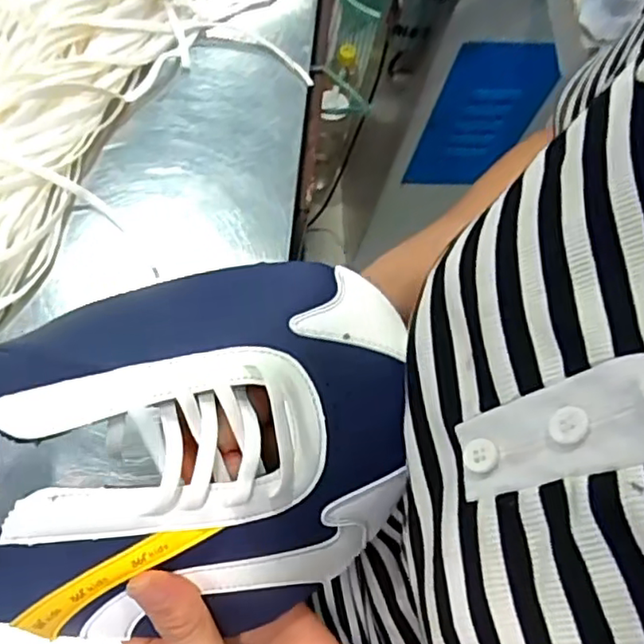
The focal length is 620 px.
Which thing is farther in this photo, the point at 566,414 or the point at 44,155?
the point at 44,155

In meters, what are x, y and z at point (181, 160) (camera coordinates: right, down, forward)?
(-0.102, -0.109, 0.450)

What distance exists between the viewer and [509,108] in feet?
3.048

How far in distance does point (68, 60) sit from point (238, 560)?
0.367 m

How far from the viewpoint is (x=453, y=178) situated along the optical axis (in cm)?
105.0

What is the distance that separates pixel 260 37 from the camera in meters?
0.514

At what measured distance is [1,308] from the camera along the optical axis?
0.364 m

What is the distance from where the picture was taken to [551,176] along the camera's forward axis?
0.807 feet

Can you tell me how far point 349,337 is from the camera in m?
0.256

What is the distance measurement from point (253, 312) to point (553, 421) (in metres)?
0.120

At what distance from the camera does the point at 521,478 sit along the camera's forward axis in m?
0.198

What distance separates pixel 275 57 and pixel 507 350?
1.208 ft

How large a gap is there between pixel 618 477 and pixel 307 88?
390 mm

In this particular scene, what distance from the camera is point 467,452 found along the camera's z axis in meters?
0.212

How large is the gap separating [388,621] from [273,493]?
128mm

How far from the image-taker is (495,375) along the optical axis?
21.7 cm

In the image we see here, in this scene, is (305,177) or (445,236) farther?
(305,177)

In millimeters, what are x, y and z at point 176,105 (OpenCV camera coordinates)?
(-109, -150, 467)

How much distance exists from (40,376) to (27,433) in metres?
0.025

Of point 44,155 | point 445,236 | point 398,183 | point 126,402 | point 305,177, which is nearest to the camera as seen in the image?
point 126,402

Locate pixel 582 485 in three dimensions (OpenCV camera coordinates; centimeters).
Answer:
(7.3, 4.8, 18.4)

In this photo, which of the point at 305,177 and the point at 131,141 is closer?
the point at 131,141

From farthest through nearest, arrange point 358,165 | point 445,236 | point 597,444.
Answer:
point 358,165, point 445,236, point 597,444
